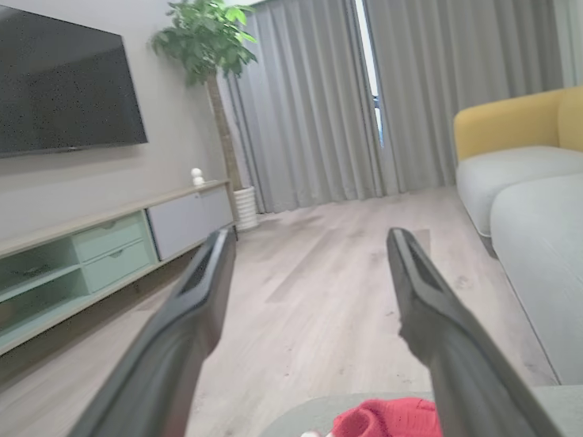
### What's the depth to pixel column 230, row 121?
~4.00 m

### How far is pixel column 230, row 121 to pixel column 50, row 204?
~2.24 m

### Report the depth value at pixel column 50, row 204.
~2.06 m

